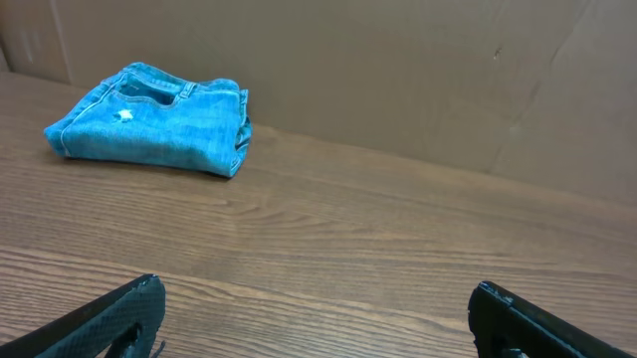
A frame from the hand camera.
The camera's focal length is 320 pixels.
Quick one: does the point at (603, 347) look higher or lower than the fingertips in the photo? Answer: lower
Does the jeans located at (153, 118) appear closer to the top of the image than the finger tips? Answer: yes
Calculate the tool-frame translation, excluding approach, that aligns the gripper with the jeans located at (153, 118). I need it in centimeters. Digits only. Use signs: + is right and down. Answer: [-22.1, 4.3]
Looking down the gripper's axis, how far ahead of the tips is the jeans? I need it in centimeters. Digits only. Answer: 34.8
